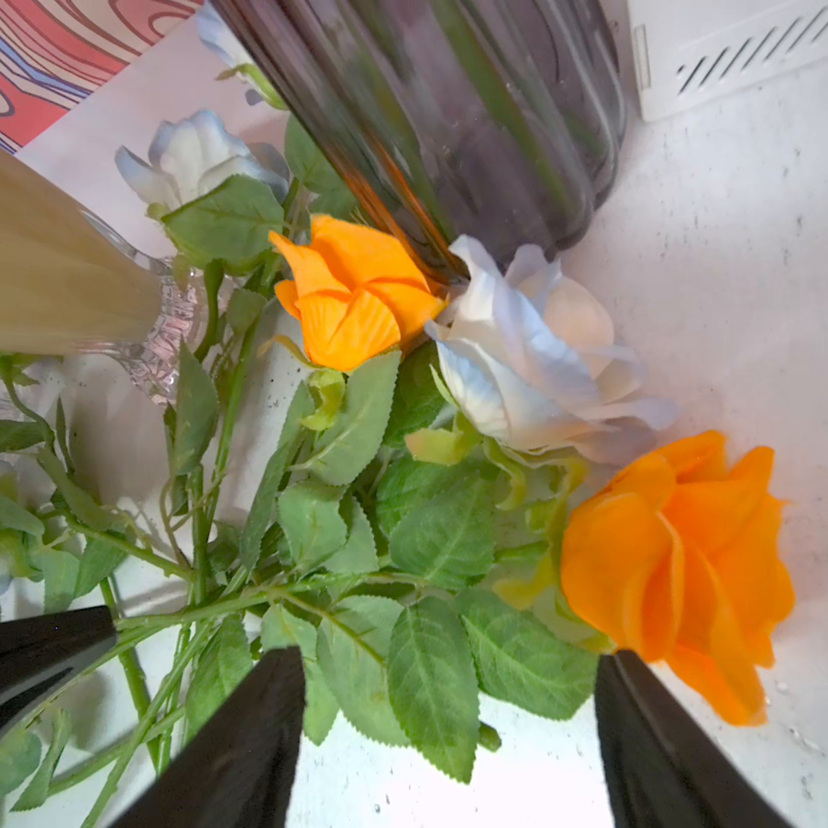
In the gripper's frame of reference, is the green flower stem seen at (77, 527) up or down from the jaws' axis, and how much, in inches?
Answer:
3.8 in down.
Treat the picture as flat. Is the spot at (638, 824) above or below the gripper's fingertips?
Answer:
Below.
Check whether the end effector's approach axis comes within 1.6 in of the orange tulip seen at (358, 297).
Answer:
No.
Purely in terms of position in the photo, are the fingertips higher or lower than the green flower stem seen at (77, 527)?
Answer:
Lower.
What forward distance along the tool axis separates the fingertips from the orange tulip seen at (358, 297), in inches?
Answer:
3.1 in.
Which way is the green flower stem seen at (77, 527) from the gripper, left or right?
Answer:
Left.
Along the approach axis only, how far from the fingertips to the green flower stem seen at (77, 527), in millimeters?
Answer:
158 mm.
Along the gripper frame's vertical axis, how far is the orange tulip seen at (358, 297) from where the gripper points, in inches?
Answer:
2.1 in up.
